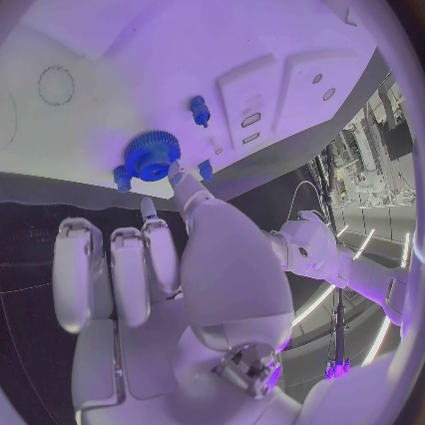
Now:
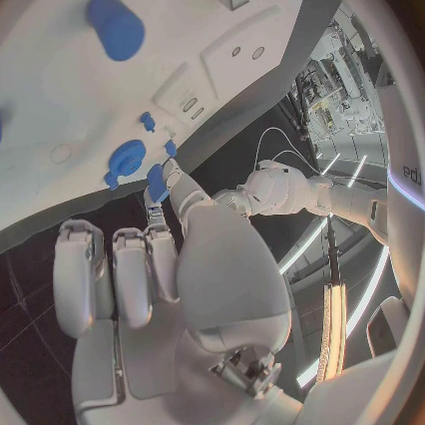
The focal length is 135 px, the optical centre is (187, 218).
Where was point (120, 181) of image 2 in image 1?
[133, 185]
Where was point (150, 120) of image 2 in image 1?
[203, 108]
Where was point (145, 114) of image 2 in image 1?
[198, 98]
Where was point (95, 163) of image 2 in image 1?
[106, 139]
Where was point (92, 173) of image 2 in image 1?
[98, 154]
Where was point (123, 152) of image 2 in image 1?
[148, 142]
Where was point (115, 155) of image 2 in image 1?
[137, 141]
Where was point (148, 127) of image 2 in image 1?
[198, 117]
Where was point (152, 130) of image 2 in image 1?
[204, 124]
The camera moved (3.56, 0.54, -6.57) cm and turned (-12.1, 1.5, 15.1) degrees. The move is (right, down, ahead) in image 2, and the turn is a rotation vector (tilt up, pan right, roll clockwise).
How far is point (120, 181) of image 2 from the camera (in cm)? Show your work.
In image 1: (133, 185)
Lens distortion: too large to triangulate
Depth by eye ≈ 26.1 cm
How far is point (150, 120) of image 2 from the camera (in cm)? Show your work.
In image 1: (203, 108)
Lens distortion: too large to triangulate
Depth by eye ≈ 14.3 cm
